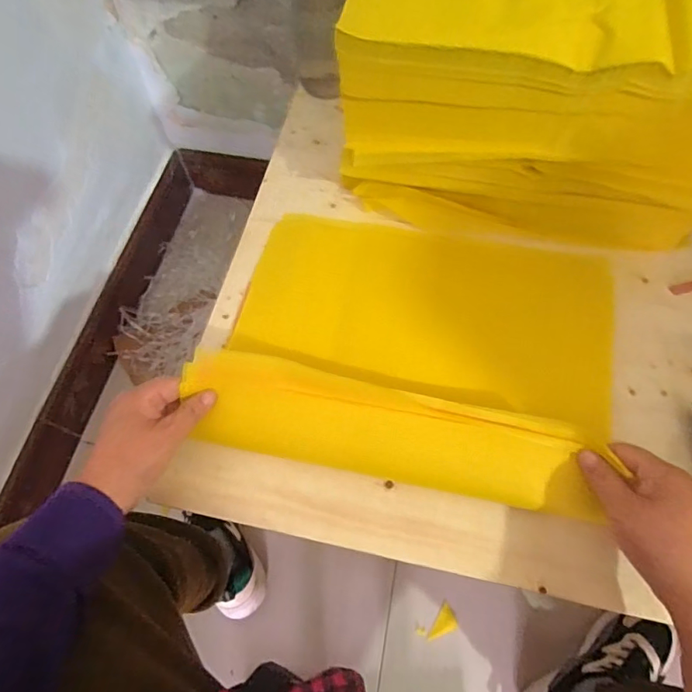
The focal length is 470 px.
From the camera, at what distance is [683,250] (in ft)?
1.646

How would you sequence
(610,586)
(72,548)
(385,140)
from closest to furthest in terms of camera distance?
(72,548)
(610,586)
(385,140)

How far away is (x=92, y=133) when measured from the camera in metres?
0.783

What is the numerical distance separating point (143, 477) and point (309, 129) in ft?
1.544

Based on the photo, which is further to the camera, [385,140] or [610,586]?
[385,140]

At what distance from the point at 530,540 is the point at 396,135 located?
1.207 ft

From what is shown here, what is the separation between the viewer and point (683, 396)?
42.9 centimetres

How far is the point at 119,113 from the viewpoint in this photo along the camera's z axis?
829 mm

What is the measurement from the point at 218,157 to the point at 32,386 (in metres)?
0.621

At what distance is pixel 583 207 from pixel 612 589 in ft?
1.144

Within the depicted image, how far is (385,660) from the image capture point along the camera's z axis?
697 millimetres

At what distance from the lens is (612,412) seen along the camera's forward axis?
43.4 centimetres

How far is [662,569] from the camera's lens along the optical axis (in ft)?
0.961

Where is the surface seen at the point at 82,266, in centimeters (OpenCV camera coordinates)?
(-45.1, -13.6, 80.5)

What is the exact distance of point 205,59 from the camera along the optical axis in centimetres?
82.1

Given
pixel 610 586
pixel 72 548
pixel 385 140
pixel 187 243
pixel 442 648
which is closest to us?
pixel 72 548

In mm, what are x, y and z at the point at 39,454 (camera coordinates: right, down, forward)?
(-499, 177, 767)

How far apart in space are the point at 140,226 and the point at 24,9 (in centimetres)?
36.7

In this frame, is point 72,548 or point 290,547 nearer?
point 72,548

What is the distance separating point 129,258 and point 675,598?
938 millimetres

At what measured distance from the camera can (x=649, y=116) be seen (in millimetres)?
367

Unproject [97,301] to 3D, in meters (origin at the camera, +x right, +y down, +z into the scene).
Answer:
(-0.449, -0.080, 0.848)

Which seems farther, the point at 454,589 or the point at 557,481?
the point at 454,589
